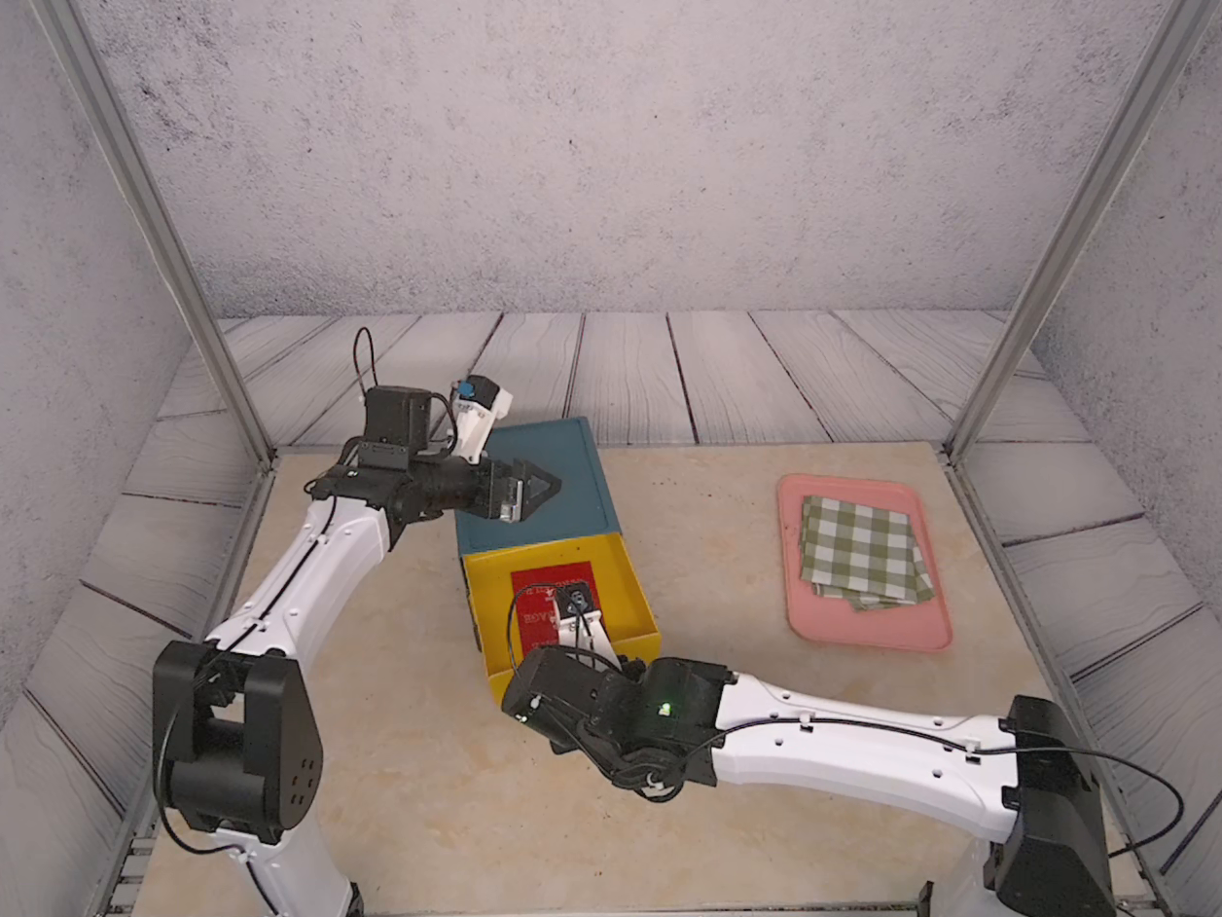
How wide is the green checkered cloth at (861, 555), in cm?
18.3
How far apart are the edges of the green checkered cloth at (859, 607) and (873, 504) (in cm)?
17.8
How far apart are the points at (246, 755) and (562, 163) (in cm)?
76.2
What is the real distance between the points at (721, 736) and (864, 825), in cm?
47.9
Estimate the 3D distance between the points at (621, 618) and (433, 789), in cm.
30.4
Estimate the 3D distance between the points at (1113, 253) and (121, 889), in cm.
140.3
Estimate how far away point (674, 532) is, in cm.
113.1
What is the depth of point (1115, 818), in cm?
89.6
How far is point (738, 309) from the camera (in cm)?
108.5
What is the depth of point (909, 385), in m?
1.183
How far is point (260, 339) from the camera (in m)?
1.106
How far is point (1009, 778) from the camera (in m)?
0.430
